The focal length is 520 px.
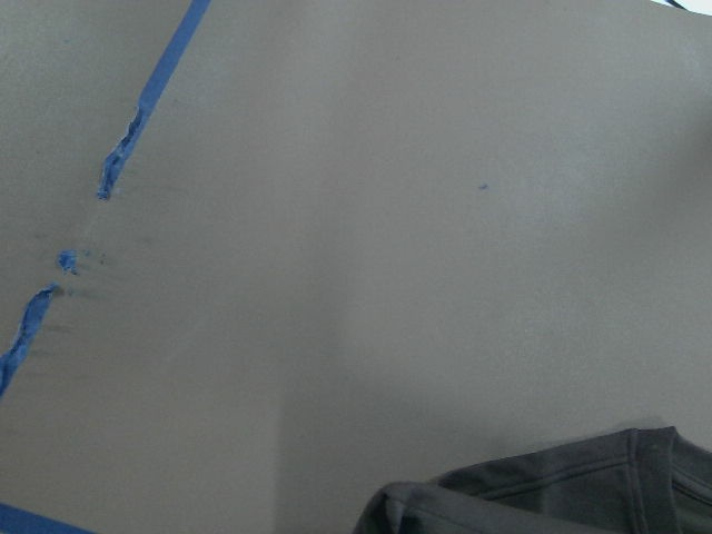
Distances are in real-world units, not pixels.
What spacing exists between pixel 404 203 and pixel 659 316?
0.15 m

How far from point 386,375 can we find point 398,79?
0.570 ft

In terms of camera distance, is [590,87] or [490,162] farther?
[590,87]

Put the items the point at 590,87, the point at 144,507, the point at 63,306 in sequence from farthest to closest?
the point at 590,87 → the point at 63,306 → the point at 144,507

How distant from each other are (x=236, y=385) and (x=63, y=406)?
2.94 inches

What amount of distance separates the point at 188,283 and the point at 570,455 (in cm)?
20.2

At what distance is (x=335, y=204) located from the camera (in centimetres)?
27.6

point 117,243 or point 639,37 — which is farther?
point 639,37

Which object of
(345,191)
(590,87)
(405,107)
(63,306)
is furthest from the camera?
(590,87)

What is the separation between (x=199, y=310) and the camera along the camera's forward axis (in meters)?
0.25

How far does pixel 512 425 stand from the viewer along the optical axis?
0.25m

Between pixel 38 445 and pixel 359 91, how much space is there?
240 mm

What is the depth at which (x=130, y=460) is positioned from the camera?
0.738 ft

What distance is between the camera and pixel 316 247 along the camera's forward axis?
0.876 feet

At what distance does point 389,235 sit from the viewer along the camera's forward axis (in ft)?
0.90

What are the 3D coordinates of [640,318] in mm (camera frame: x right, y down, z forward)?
(153, 26, 278)

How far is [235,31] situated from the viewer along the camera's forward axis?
30.2 cm

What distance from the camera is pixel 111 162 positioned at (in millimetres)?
267

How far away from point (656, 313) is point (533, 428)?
98mm

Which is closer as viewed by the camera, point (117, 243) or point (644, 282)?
point (117, 243)

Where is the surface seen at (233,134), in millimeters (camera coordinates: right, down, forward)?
(-67, -74, 281)

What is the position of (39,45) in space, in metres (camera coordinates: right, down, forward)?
(-0.175, -0.124, 0.284)

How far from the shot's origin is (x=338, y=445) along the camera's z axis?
9.37 inches
